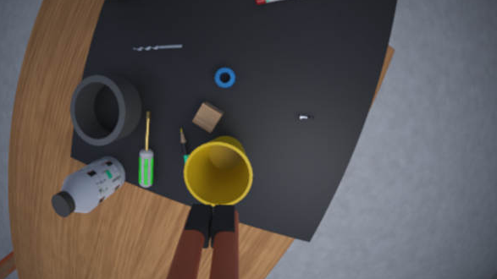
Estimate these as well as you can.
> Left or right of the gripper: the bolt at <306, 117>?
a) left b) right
b
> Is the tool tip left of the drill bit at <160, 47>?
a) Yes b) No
b
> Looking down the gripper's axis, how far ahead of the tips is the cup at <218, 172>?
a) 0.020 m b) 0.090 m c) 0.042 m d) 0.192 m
d
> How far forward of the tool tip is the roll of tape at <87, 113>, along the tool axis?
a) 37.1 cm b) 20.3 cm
b
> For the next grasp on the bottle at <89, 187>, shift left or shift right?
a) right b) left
b
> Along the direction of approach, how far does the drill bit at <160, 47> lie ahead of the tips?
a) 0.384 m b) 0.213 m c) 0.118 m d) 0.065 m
b
